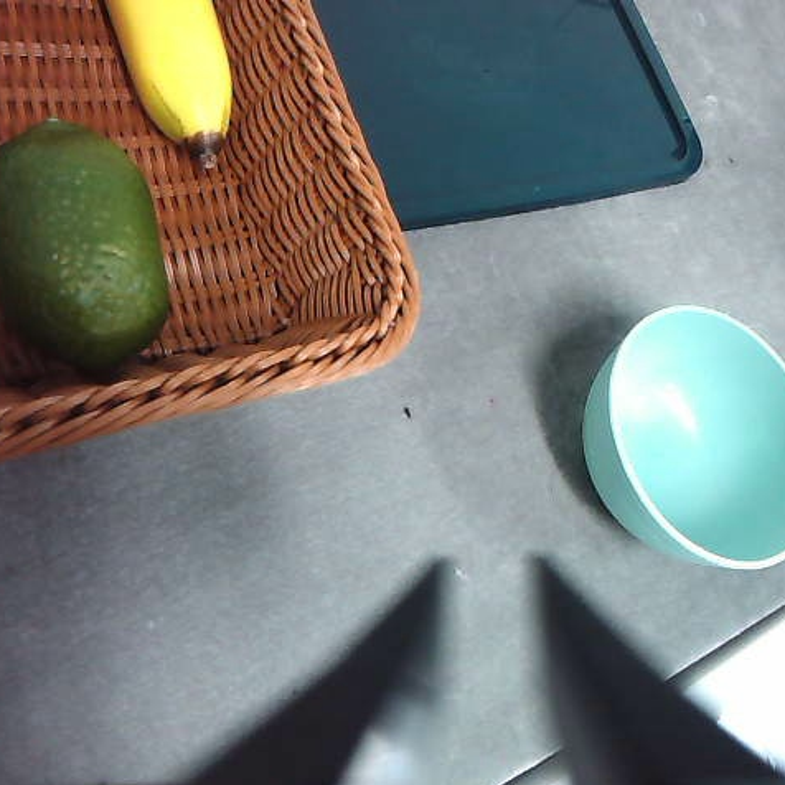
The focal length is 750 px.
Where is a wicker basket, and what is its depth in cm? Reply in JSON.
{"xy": [287, 256], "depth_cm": 30.3}
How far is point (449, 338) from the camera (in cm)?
34.9
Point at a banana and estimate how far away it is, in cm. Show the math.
Position in the image: (170, 40)
Edges: (137, 91), (226, 61)
Size in pixels = √((226 - 137)² + (91 - 61)²) = 94 px
Physical size ≈ 3.5 cm
Distance from the camera = focal length · physical size / size in pixels = 750 · 3.5 / 94 = 27.9 cm
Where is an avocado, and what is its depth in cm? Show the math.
Position in the image: (68, 206)
Edges: (52, 119), (94, 372)
Size in pixels = √((94 - 52)² + (372 - 119)²) = 256 px
Physical size ≈ 8.3 cm
Distance from the camera = focal length · physical size / size in pixels = 750 · 8.3 / 256 = 24.3 cm
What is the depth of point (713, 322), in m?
0.359
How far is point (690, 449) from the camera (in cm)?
39.3
